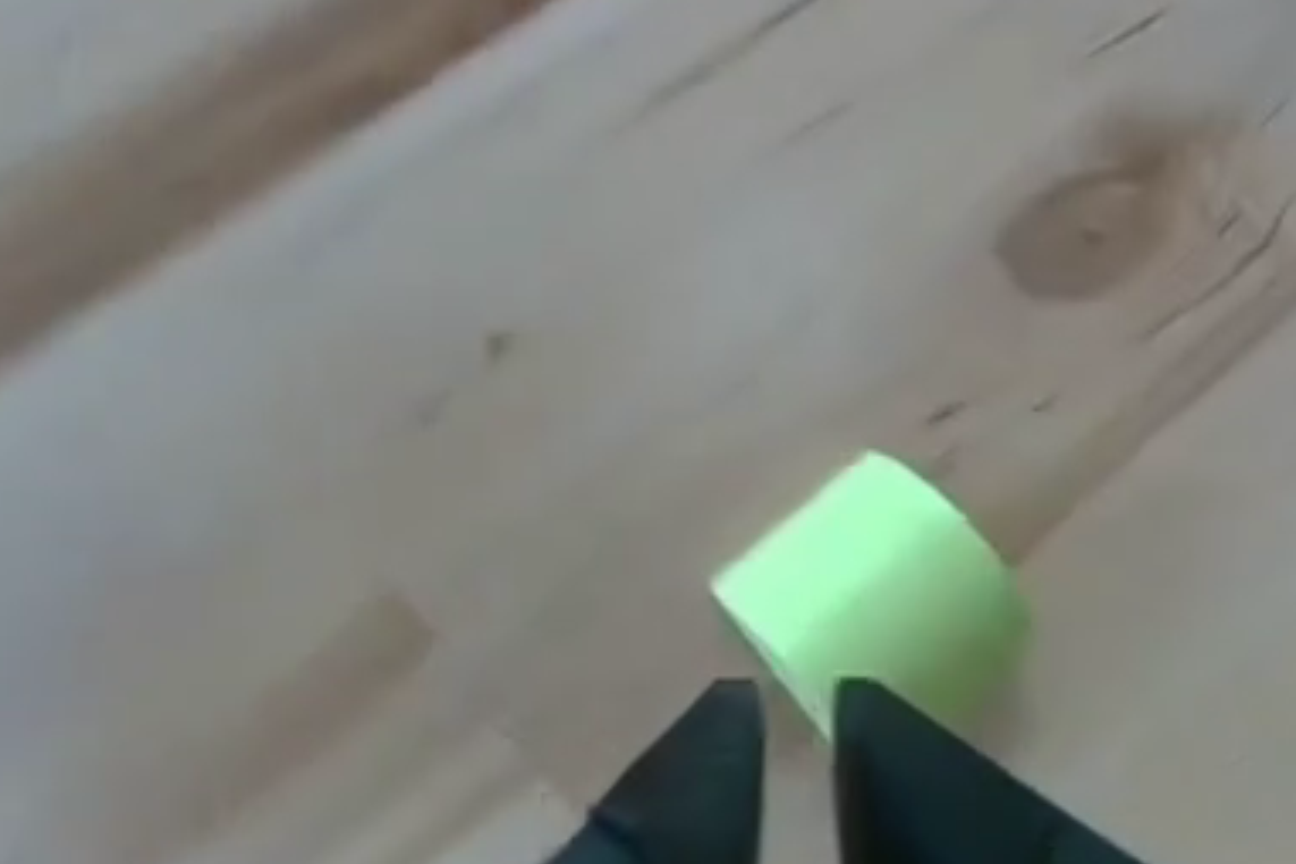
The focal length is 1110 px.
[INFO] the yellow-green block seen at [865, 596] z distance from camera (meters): 0.129
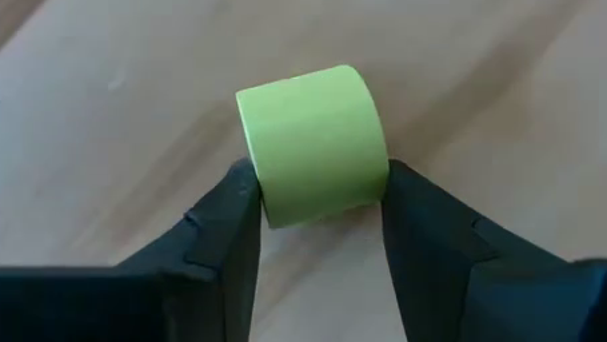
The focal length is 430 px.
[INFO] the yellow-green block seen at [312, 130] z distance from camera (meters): 0.095
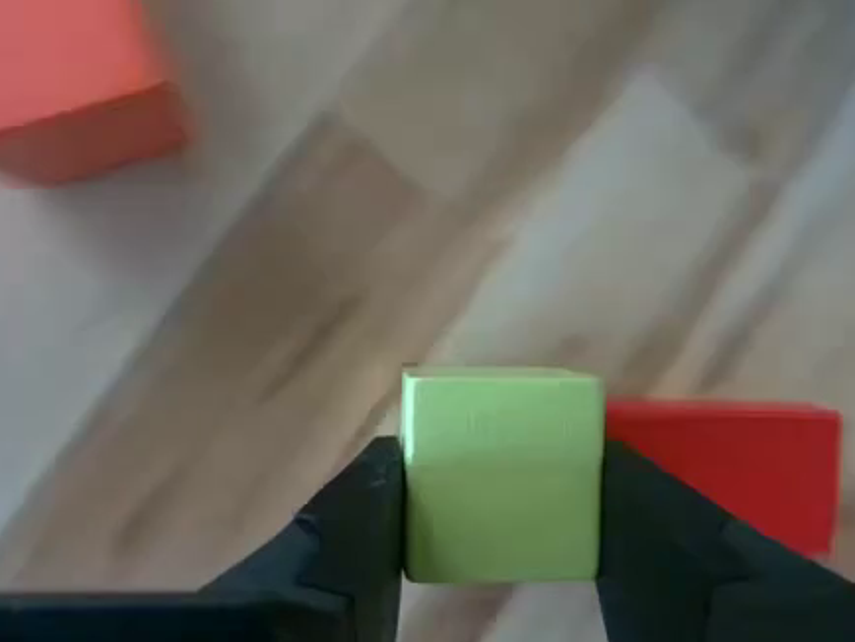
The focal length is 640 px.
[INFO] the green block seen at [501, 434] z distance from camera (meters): 0.089
